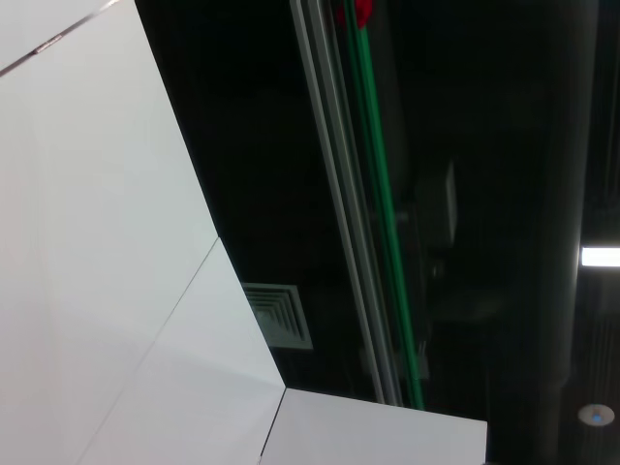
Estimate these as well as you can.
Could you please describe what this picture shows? The picture shows a tilted, upward view of a dark ceiling with exposed pipes and fittings, bordered by smooth white panels on the left and at the bottom.
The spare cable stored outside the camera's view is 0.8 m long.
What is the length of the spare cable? 0.8 m
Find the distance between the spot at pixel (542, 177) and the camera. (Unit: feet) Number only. 8.1
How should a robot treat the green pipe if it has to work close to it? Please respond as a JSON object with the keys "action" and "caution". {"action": "keep clear of the pipe and do not grasp or pull it", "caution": "it appears to be a fixed part of the building, so any contact should be avoided"}
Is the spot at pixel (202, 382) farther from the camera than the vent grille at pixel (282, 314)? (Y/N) N
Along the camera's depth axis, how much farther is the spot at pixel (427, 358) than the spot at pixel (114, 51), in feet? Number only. 9.3
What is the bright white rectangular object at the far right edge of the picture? A ceiling light
